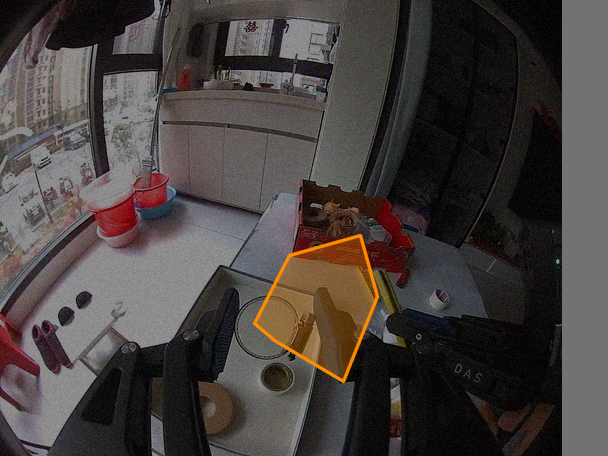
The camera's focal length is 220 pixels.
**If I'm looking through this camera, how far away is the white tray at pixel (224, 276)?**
0.401 m

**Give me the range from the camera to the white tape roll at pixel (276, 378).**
0.268 m

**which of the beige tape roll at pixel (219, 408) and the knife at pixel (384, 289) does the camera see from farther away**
the beige tape roll

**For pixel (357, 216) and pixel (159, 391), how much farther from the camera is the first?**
0.356 m

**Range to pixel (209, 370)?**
0.062 m

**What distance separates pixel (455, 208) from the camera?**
1.241 m

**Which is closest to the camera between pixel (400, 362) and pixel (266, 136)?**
pixel (400, 362)

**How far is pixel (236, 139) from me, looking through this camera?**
1.217 m

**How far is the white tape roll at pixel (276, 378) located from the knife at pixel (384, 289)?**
0.209 m

